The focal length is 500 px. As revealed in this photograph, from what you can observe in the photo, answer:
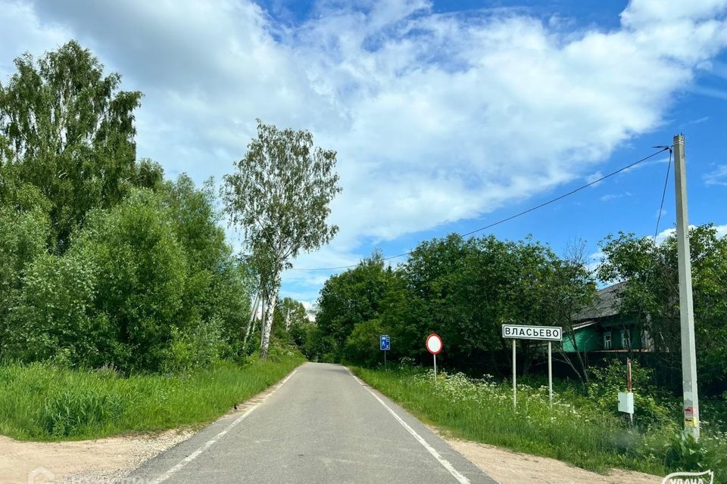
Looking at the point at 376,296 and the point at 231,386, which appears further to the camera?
the point at 376,296

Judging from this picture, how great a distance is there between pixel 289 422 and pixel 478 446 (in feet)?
14.2

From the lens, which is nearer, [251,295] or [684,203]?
[684,203]

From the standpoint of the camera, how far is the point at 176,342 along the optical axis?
17.6 meters

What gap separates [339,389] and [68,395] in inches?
550

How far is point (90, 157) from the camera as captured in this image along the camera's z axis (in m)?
29.3

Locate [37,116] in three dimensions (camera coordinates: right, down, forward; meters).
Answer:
(-18.81, -7.28, 28.78)

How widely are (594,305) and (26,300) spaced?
25629 mm

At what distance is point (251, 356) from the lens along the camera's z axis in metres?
33.4

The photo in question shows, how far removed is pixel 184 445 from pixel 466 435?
5.97m

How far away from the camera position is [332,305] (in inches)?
2837

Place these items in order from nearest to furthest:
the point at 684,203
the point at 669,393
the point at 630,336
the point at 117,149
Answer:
the point at 684,203 < the point at 669,393 < the point at 630,336 < the point at 117,149

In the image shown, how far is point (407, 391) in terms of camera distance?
64.1 feet

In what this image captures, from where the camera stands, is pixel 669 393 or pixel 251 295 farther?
pixel 251 295

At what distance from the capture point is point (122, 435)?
349 inches

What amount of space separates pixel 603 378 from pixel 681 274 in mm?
14322

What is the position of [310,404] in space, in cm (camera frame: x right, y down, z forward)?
(-164, 507, 1551)

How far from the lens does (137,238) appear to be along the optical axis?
17875 mm

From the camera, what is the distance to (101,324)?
16484mm

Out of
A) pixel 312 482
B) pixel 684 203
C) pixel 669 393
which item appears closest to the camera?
pixel 312 482

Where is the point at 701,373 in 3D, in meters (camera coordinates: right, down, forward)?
(13.52, 5.28, 19.94)

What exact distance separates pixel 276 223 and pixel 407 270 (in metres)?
9.99

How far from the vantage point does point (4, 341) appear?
18.6 m
